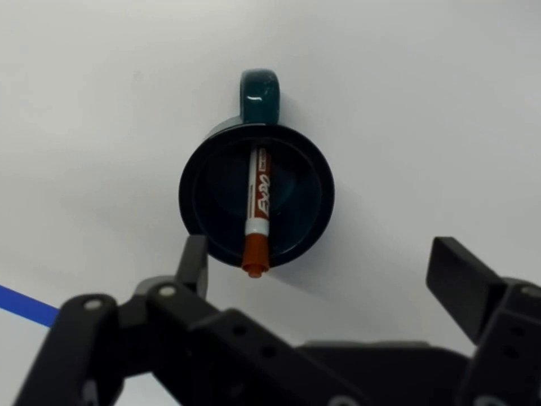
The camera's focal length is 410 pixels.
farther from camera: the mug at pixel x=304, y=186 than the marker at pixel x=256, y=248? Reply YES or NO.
YES

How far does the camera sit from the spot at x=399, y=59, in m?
0.35 m

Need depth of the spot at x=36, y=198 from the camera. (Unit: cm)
35 cm

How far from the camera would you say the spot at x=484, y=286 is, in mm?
131 mm

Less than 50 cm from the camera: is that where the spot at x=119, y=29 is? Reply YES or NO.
YES

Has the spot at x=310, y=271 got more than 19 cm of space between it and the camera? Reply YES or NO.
YES

